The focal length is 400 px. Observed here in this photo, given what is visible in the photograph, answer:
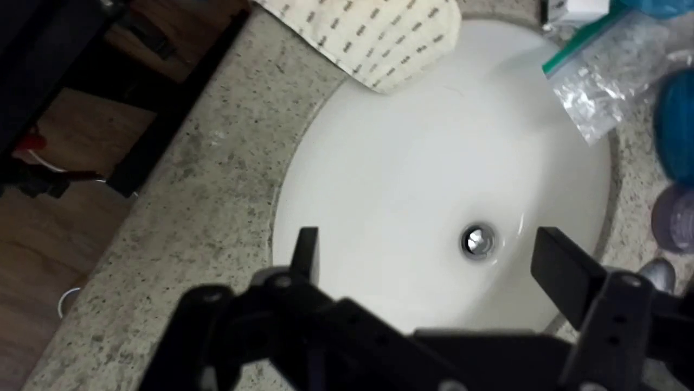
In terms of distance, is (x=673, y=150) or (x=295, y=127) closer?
(x=295, y=127)

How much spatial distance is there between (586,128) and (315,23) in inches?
11.63

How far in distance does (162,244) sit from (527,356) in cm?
34.8

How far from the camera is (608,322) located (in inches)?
3.54

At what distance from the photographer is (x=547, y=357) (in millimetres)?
88

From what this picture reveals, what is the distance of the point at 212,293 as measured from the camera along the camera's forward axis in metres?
0.106

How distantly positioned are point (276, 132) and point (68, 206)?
1159 millimetres

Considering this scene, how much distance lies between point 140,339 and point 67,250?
109.9 cm

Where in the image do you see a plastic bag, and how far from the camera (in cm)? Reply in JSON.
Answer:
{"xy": [597, 81], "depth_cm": 40.7}

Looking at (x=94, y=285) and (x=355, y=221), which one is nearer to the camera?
(x=94, y=285)

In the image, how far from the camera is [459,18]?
0.375 metres

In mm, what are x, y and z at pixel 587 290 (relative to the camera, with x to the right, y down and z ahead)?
(74, 30, 125)

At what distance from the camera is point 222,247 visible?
1.223ft

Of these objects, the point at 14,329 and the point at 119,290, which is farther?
the point at 14,329

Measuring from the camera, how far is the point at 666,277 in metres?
0.477

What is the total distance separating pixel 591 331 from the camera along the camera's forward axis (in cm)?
8.7

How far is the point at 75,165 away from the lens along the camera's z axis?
3.915 ft

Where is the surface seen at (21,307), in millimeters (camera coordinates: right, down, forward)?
(-1016, 344, 1234)
